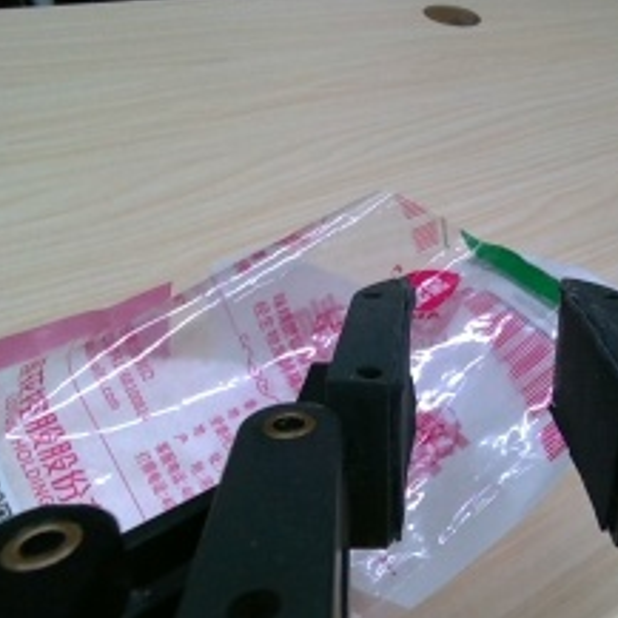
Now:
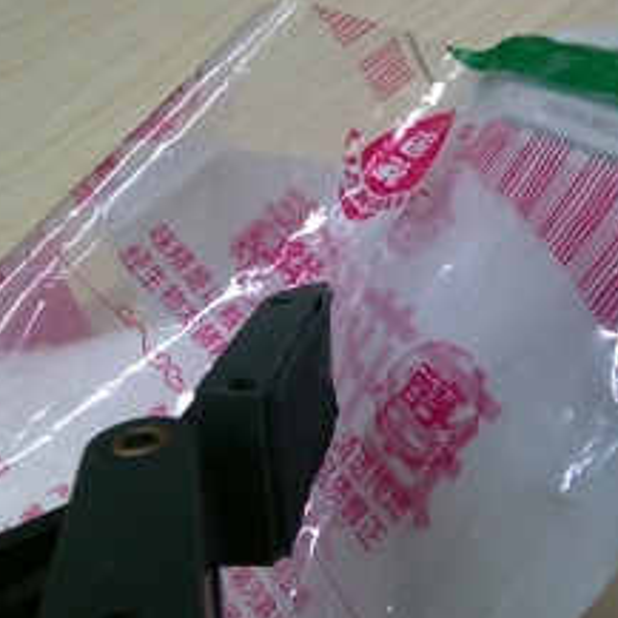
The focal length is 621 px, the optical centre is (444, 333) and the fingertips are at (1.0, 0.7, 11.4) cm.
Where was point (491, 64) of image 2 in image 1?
[483, 254]
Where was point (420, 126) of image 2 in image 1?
[437, 275]
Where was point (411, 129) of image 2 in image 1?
[432, 274]
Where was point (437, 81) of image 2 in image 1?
[450, 249]
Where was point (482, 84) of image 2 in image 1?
[480, 266]
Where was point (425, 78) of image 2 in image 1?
[444, 245]
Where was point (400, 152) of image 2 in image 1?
[422, 286]
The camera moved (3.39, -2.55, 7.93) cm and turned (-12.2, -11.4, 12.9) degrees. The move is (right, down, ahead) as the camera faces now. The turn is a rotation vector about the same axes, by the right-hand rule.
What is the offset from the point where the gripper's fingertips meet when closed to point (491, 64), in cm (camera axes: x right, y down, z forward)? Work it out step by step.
Same point in image 1: (483, 254)
Lens distortion: small
Corrected for the turn = (483, 254) rotated by (12.2, 11.4, -12.9) degrees = (579, 87)
Shift in x = 579 - 491 = 88 px
Pixels from centre = 579 - 444 = 135 px
Depth = (focal length × move right - pixels from centre × move ahead) / shift = (621 × 3.39 - 135 × 7.93) / 88 = (2105.19 - 1070.55) / 88 = 1034.64 / 88 = 11.8 cm
Right of the camera = (x - centre x) × depth / focal length = (491 - 444) × 11.8 / 621 = 0.9 cm
Down from the camera = (y - centre y) × depth / focal length = (64 - 333) × 11.8 / 621 = -5.1 cm
Offset = (right, down, depth) - fingertips = (0.9, -5.1, 11.8) - (1.0, 0.7, 11.4) = (-0.1, -5.8, 0.4) cm
Would the fingertips close on that exact spot? no
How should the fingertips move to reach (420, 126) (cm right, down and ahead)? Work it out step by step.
Same point in image 1: (437, 275)
Lens distortion: small
Corrected for the turn = (437, 275) rotated by (12.2, 11.4, -12.9) degrees = (535, 124)
Shift in x = 535 - 420 = 115 px
Pixels from centre = 535 - 444 = 91 px
Depth = (focal length × move right - pixels from centre × move ahead) / shift = (621 × 3.39 - 91 × 7.93) / 115 = (2105.19 - 721.63) / 115 = 1383.56 / 115 = 12.0 cm
Right of the camera = (x - centre x) × depth / focal length = (420 - 444) × 12.0 / 621 = -0.5 cm
Down from the camera = (y - centre y) × depth / focal length = (126 - 333) × 12.0 / 621 = -4.0 cm
Offset = (right, down, depth) - fingertips = (-0.5, -4.0, 12.0) - (1.0, 0.7, 11.4) = (-1.5, -4.7, 0.6) cm
Would the fingertips close on that exact spot? no
